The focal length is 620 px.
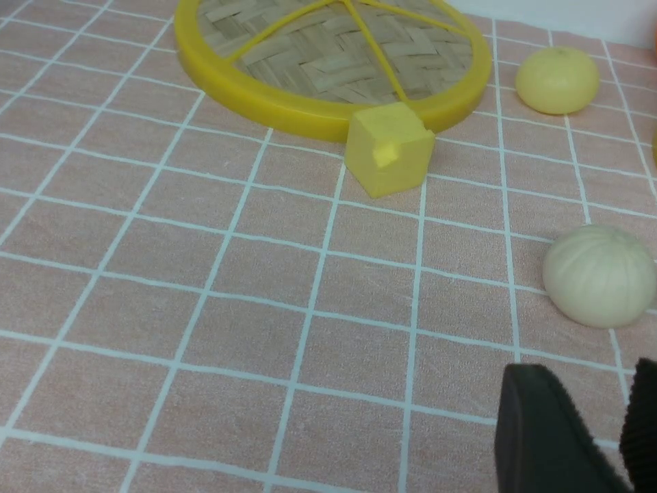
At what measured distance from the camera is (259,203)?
352mm

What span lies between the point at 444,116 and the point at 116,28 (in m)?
0.251

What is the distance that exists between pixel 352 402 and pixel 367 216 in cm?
12.7

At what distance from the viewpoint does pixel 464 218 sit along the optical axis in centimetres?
37.3

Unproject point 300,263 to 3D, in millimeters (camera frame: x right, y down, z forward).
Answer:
(-15, 9, 323)

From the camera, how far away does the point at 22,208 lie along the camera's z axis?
318 millimetres

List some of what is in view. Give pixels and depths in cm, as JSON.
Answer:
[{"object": "white bun", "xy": [599, 276], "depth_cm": 29.9}]

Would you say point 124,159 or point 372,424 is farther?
point 124,159

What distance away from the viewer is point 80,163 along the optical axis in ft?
1.148

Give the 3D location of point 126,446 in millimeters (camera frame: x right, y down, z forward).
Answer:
(-76, 76, 237)

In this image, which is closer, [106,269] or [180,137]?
[106,269]

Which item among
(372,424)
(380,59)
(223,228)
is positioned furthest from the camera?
(380,59)

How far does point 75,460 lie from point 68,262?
102mm

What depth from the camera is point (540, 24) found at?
561 mm

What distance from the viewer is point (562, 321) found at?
324 mm

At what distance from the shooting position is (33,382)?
250mm

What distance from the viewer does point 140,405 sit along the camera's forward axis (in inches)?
9.86

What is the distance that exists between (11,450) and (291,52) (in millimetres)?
302
